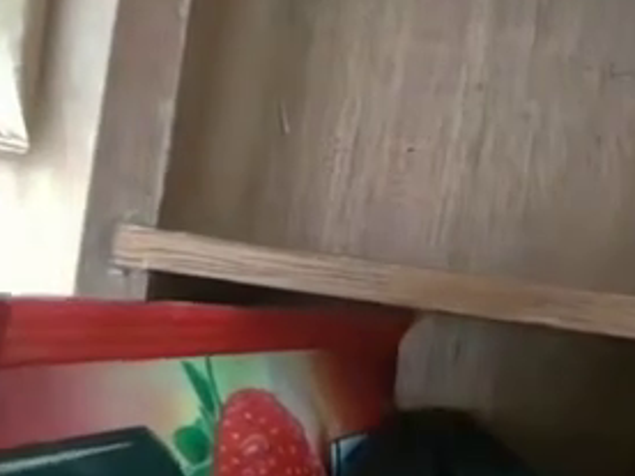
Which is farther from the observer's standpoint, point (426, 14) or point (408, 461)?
point (426, 14)

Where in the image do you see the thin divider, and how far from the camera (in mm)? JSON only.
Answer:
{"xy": [479, 295], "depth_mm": 82}

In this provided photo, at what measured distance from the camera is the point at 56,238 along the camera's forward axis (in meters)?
0.129

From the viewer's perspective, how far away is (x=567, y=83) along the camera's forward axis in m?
0.115

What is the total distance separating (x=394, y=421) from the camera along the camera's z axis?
0.098m

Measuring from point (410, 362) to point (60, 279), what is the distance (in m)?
0.061

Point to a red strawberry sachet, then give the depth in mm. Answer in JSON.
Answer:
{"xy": [102, 465], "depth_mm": 63}

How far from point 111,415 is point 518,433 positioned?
0.221ft

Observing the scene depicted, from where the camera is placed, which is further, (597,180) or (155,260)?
(597,180)

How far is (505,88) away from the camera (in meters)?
0.117

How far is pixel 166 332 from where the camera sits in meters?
0.070

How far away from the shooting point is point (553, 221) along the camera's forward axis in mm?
113

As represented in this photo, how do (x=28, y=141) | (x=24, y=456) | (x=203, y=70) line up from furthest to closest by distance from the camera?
(x=28, y=141)
(x=203, y=70)
(x=24, y=456)

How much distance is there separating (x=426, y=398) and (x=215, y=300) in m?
0.038

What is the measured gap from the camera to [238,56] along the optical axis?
0.112 meters

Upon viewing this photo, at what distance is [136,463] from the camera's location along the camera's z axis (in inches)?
2.58

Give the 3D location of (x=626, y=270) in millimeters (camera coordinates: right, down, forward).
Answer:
(47, 5, 110)

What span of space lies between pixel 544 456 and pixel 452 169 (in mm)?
46

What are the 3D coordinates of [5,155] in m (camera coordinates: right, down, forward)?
(-0.054, -0.014, 0.132)
